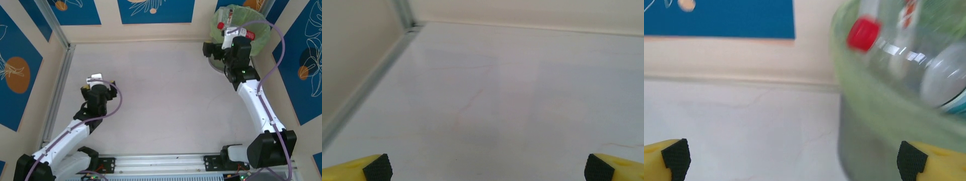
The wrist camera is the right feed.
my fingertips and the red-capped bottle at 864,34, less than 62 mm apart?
nope
